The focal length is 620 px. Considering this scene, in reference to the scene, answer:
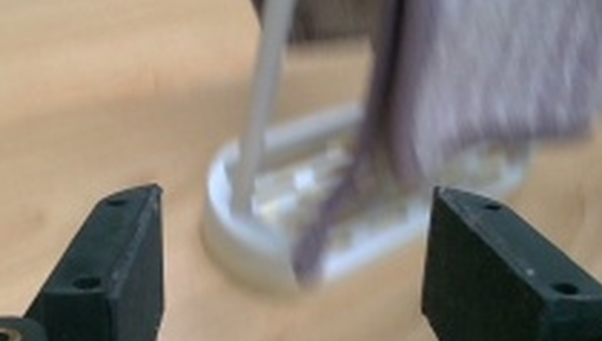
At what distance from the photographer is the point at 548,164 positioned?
1.080 feet

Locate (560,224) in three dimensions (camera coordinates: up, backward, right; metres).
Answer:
(-0.025, -0.296, 0.117)

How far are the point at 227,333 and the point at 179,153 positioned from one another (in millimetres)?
96

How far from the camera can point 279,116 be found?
319 millimetres

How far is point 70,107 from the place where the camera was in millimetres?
287

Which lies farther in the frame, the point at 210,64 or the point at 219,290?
the point at 210,64

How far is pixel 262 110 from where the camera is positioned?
0.192 m

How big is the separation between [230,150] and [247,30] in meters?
0.144

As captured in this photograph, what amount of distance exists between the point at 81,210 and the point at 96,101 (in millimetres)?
73

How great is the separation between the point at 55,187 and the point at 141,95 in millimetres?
76

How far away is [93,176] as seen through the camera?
0.256 meters

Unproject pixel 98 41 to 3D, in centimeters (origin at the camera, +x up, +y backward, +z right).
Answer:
(7.0, -33.2, -11.0)

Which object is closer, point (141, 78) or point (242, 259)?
point (242, 259)

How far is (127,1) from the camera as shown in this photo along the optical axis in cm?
36.8

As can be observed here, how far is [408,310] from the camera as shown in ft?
0.782

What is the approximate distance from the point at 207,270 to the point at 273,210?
3.5cm

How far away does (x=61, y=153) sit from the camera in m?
0.263

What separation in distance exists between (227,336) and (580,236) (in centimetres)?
17.3

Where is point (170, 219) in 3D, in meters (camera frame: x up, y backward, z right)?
(-0.020, -0.247, -0.053)

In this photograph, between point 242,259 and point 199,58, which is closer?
point 242,259

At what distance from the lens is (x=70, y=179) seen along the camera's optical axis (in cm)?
25.2
